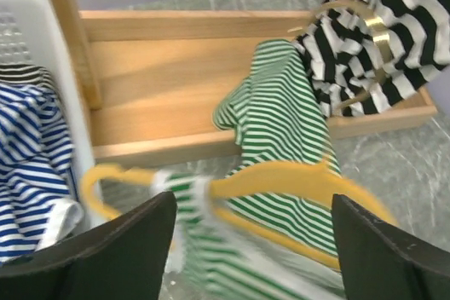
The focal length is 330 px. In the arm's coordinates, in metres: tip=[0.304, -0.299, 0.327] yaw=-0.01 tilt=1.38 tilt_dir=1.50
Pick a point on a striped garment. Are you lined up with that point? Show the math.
Striped garment: at (447, 20)
Spot straight below the gripper: (218, 248)
Offset right in the picture ~ 0.231 m
Offset up in the picture ~ 0.264 m
Picture right, in the arm's axes = (cos(yaw), sin(yaw)) = (cos(-0.01), sin(-0.01)) = (1.000, -0.010)
Picture up, in the arm's axes = (-sin(yaw), cos(yaw)) = (0.010, 1.000)
Move = offset right * picture right + offset up * picture up = 0.231 * (1.000, -0.010) + 0.264 * (0.010, 1.000) = (0.234, 0.262) m
Target = tip + move = (0.304, -0.299) + (0.234, 0.262) = (0.538, -0.037) m
Distance to move = sqrt(0.234**2 + 0.262**2) = 0.351 m
Lined up (within 0.02 m)? 0.351 >= 0.02, so no
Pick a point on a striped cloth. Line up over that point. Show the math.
Striped cloth: at (272, 112)
Spot straight below the gripper: (218, 248)
Offset right in the picture ~ 0.072 m
Offset up in the picture ~ 0.207 m
Picture right, in the arm's axes = (cos(yaw), sin(yaw)) = (cos(-0.01), sin(-0.01)) = (1.000, -0.010)
Picture up, in the arm's axes = (-sin(yaw), cos(yaw)) = (0.010, 1.000)
Move = offset right * picture right + offset up * picture up = 0.072 * (1.000, -0.010) + 0.207 * (0.010, 1.000) = (0.074, 0.206) m
Target = tip + move = (0.304, -0.299) + (0.074, 0.206) = (0.378, -0.093) m
Distance to move = sqrt(0.074**2 + 0.206**2) = 0.219 m
Already lined up (within 0.02 m)? 0.219 >= 0.02, so no
